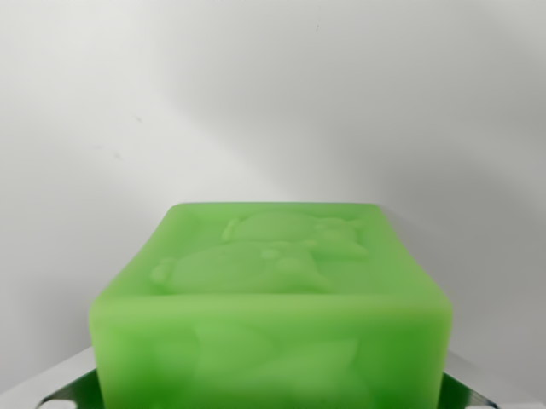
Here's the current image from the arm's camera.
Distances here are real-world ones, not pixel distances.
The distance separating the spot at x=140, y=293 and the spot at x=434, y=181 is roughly 7.8 centimetres.
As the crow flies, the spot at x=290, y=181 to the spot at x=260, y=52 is 3.2 centimetres.
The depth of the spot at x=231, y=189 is 11.2 centimetres.
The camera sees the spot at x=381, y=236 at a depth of 9.3 centimetres.
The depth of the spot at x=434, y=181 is 11.2 centimetres.
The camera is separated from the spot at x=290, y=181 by 11.2 centimetres.
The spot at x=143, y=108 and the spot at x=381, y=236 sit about 6.5 centimetres from each other.
